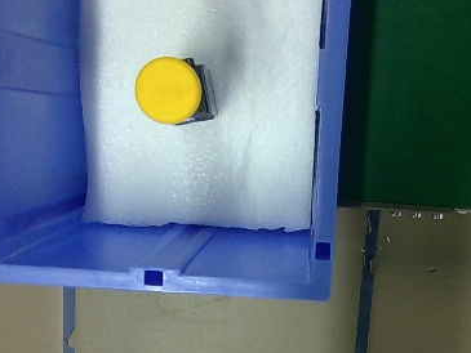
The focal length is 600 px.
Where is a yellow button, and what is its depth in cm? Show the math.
Pixel: (168, 85)
Opposite edges: (169, 57), (169, 123)
Span in pixels = 123 - 57 = 66 px
True span ≈ 3.7 cm
Depth = focal length * true span / span in pixels = 600 * 3.7 / 66 = 33.6 cm
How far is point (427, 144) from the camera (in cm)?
38.9
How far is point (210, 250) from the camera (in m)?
0.39
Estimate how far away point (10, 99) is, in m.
0.34
